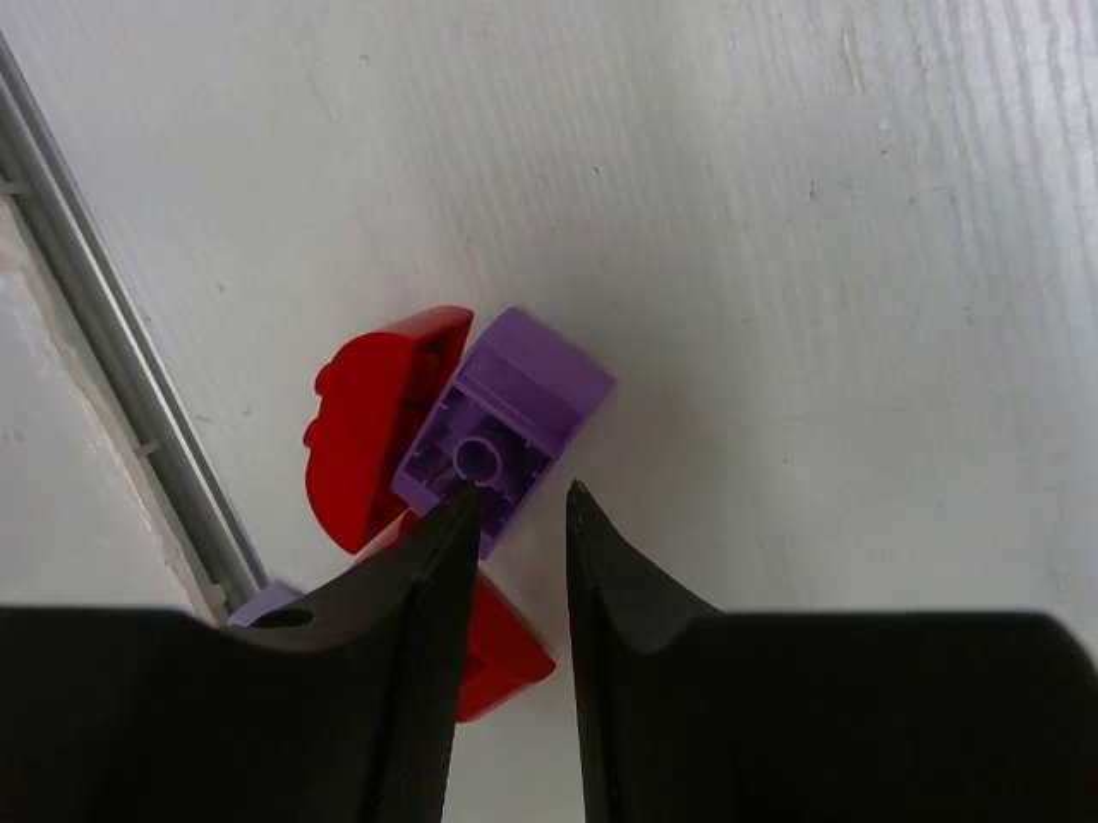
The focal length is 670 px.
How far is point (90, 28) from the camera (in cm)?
18.0
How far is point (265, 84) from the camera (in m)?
0.169
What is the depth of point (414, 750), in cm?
8.4
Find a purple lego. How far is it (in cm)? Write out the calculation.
Pixel: (524, 390)
Endpoints: (444, 391), (548, 468)
Size in pixels = sqrt((548 - 444)**2 + (468 - 391)**2) = 129 px
Physical size ~ 3.0 cm
Distance = focal length * physical size / size in pixels = 670 * 3.0 / 129 = 15.6 cm
